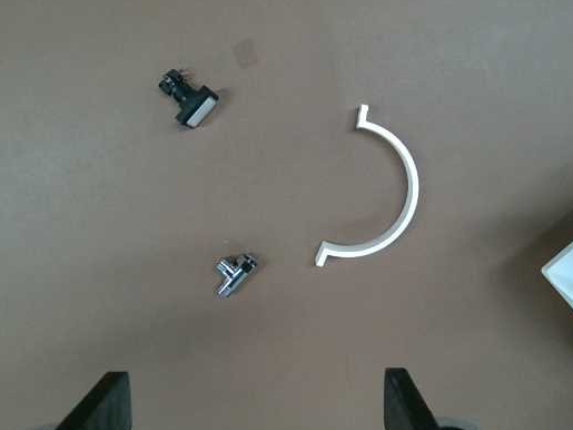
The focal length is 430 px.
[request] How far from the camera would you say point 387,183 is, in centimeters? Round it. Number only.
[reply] 51
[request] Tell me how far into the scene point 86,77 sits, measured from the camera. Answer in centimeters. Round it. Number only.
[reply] 51
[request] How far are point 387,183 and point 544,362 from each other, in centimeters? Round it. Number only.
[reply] 31
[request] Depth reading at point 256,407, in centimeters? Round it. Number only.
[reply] 56
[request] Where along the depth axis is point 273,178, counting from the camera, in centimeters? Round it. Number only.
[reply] 52
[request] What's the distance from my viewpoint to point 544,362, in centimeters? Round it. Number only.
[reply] 54
